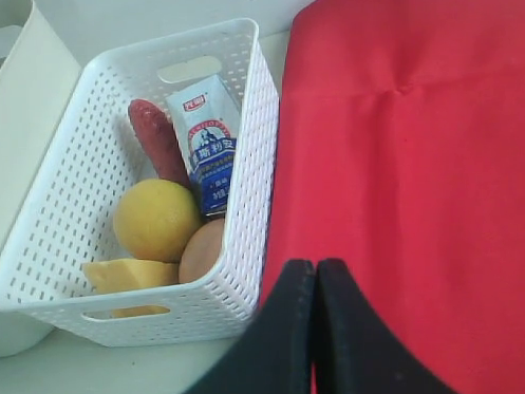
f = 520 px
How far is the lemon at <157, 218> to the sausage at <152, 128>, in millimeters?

around 87 mm

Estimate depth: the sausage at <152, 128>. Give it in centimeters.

around 40 cm

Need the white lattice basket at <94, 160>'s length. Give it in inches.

around 9 in

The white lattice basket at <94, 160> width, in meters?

around 0.15 m

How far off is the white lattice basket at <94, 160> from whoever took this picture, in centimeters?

around 39 cm

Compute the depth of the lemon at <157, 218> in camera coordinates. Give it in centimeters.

around 34 cm

